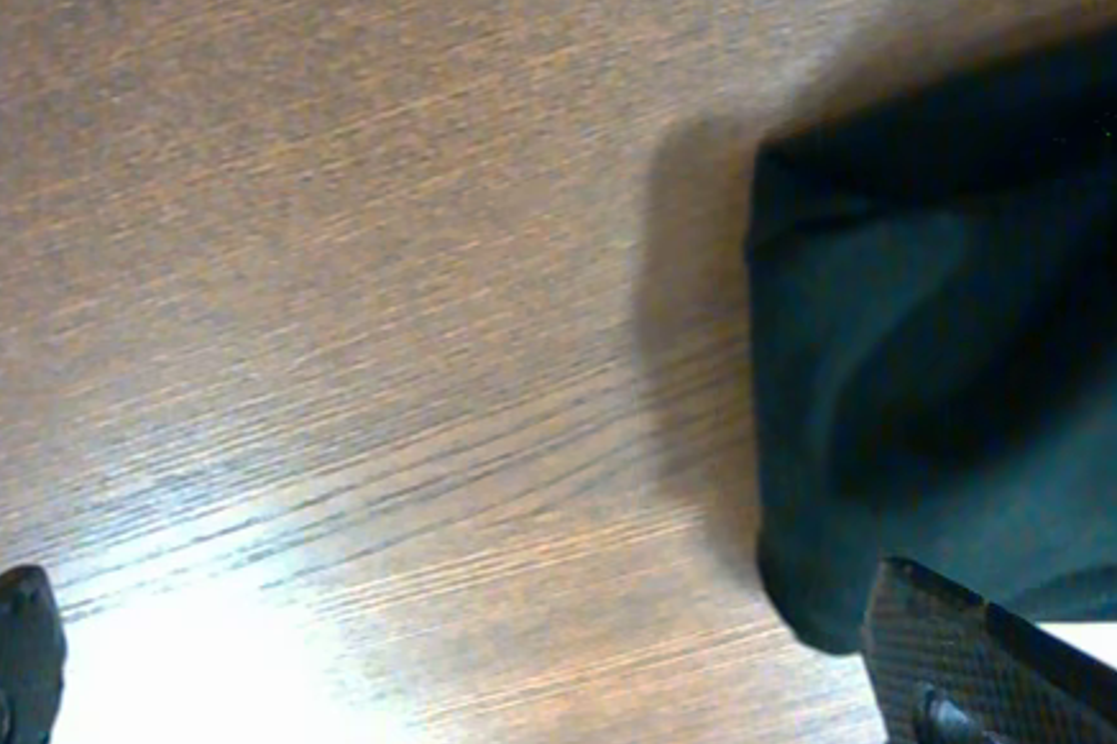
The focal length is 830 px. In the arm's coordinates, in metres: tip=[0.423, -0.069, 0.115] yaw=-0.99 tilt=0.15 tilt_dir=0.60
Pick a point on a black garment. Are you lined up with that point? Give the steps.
Black garment: at (1016, 246)
Going straight down, the gripper lands at: (468, 299)
Offset right in the image ≈ 0.131 m
Offset up in the image ≈ 0.018 m
Image right, in the arm's axes = (cos(yaw), sin(yaw)) = (cos(-0.99), sin(-0.99)) = (0.549, -0.836)
Image up, in the arm's axes = (-sin(yaw), cos(yaw)) = (0.836, 0.549)
Move = offset right · image right + offset up · image up = 0.131 · (0.549, -0.836) + 0.018 · (0.836, 0.549) = (0.087, -0.100) m
Target = tip + move = (0.423, -0.069) + (0.087, -0.100) = (0.510, -0.169) m
Length of the move = √(0.087² + (-0.100)²) = 0.133 m
Lined up (within 0.02 m)? 0.133 ≥ 0.02, so no
